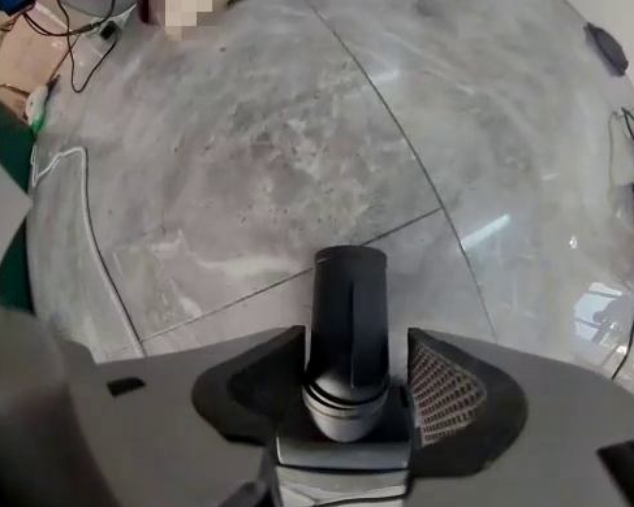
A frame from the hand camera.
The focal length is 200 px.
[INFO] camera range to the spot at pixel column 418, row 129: 0.109 meters
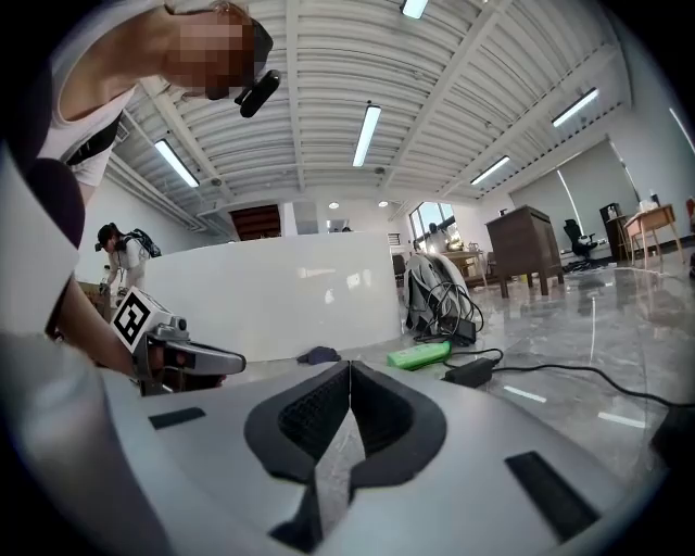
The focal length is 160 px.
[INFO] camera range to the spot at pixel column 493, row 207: 3.789 meters
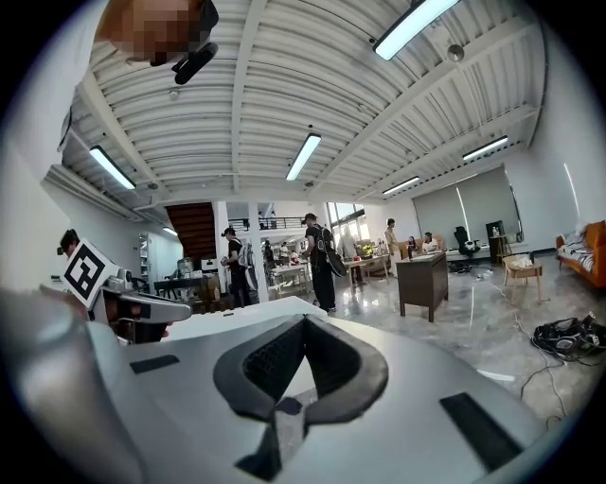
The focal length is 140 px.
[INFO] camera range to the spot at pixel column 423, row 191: 3.614 meters
